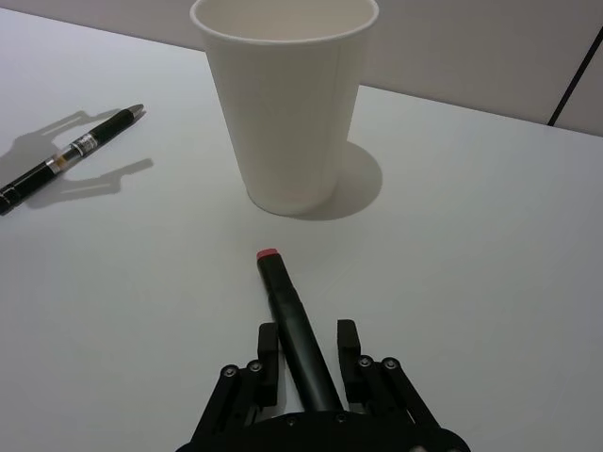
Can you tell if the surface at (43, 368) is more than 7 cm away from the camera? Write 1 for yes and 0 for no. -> 1
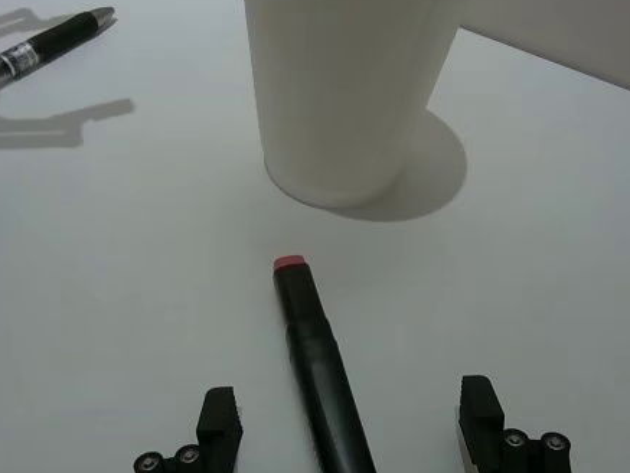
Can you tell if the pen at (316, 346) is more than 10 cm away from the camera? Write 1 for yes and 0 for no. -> 1
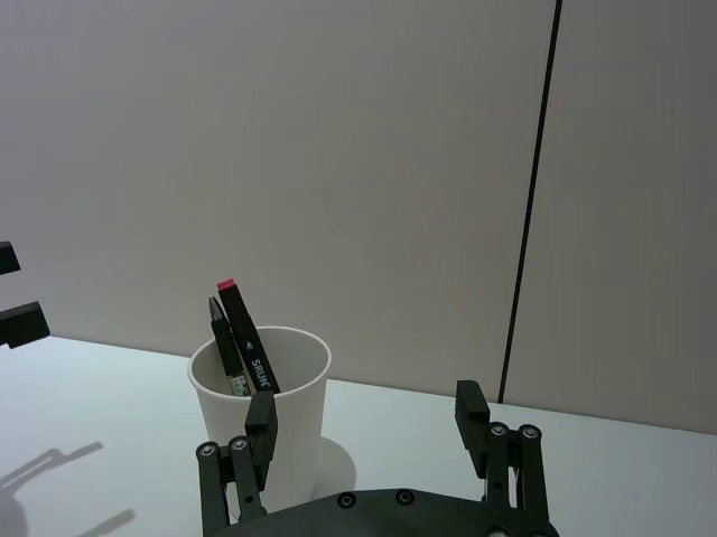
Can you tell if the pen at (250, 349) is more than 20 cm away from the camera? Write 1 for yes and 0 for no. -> 1
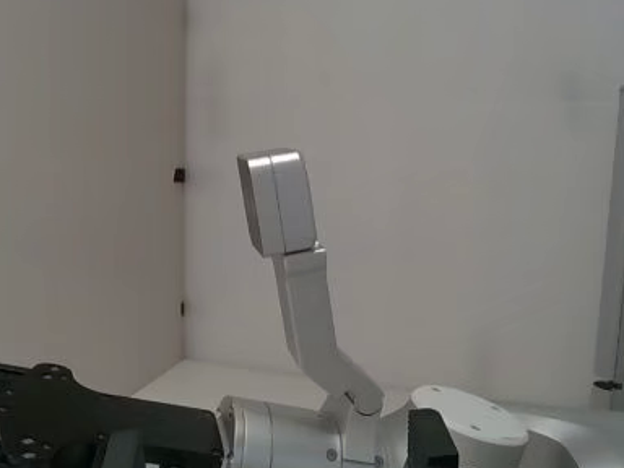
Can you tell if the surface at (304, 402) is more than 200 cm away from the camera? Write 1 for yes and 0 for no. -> 0
